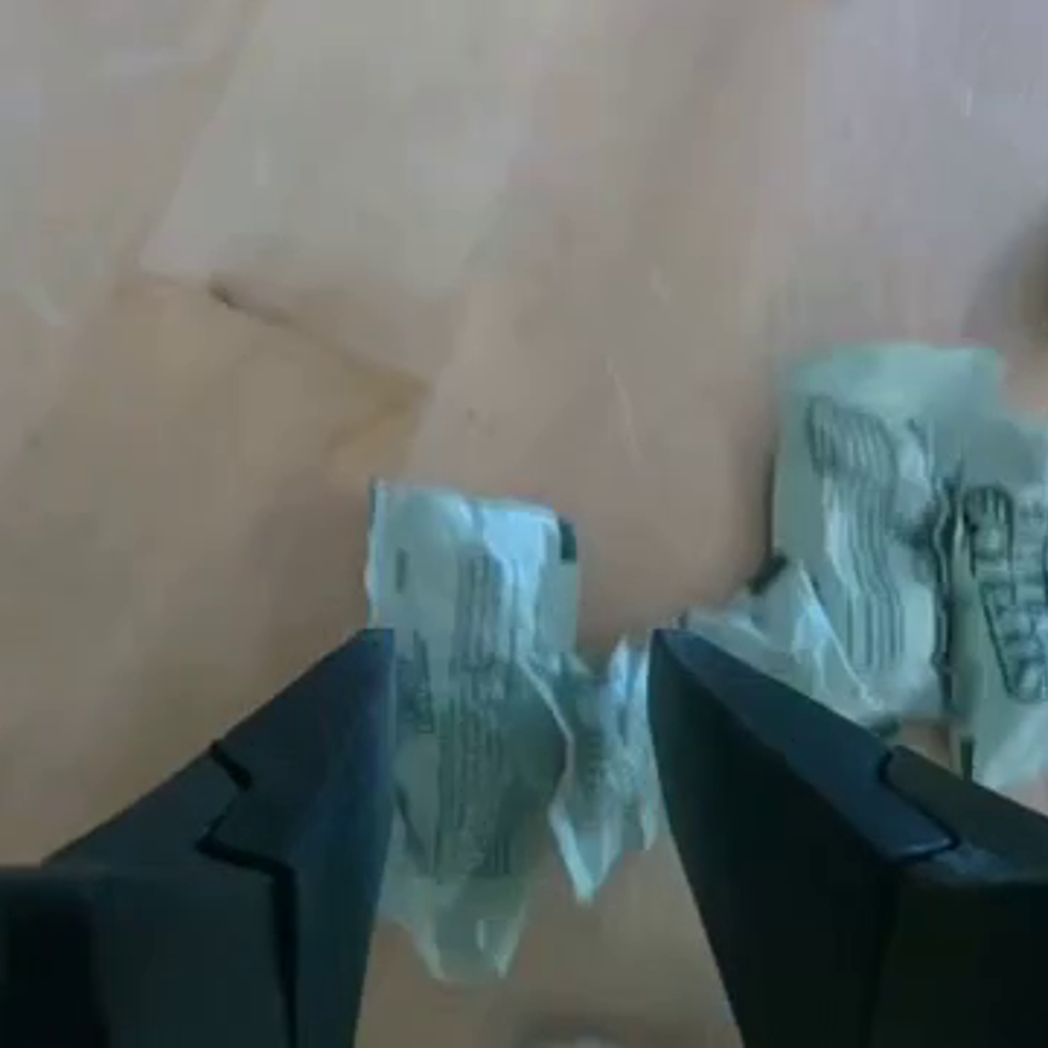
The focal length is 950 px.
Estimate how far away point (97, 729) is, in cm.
11.4
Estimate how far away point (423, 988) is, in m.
0.114
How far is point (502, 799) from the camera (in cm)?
10.8
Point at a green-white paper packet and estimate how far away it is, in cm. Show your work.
Pixel: (1031, 627)
Opposite edges: (1029, 425), (1036, 774)
Span in the image = sqrt((1036 - 1029)^2 + (774 - 425)^2) = 349 px
Actual span: about 5.1 cm
Depth = focal length * actual span / span in the image = 950 * 5.1 / 349 = 13.9 cm
